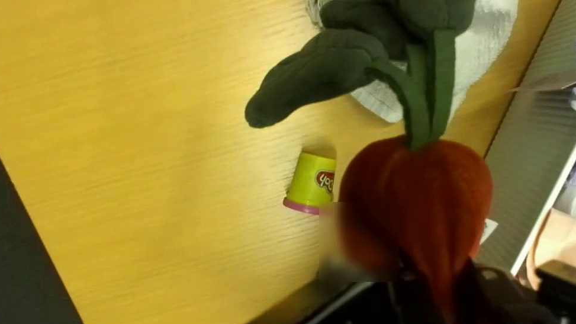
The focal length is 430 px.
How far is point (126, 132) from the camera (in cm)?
42.9
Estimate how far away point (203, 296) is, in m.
0.482
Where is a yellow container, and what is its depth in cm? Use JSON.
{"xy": [311, 187], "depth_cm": 41.2}
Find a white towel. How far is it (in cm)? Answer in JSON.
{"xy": [479, 43], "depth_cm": 37.4}
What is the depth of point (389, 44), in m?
0.152
